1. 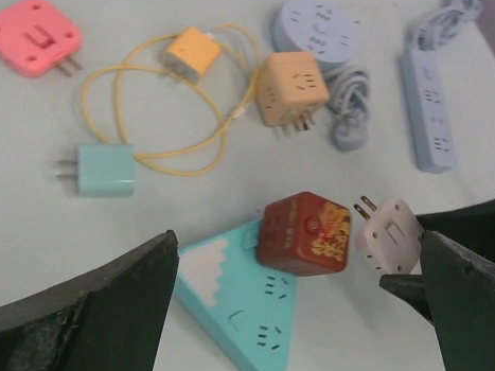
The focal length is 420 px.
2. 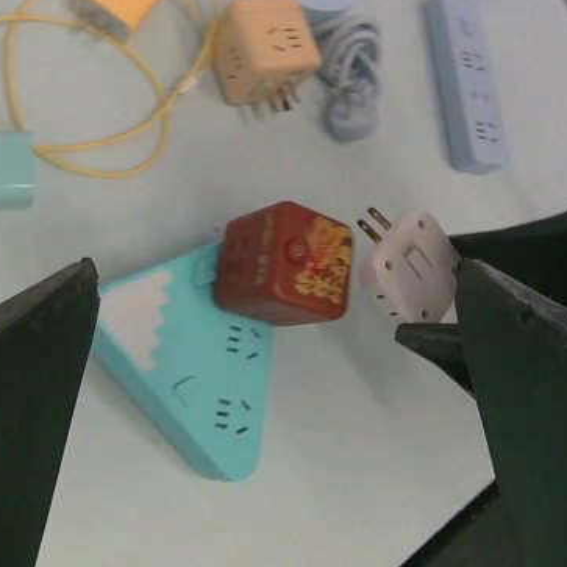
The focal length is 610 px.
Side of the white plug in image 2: right.
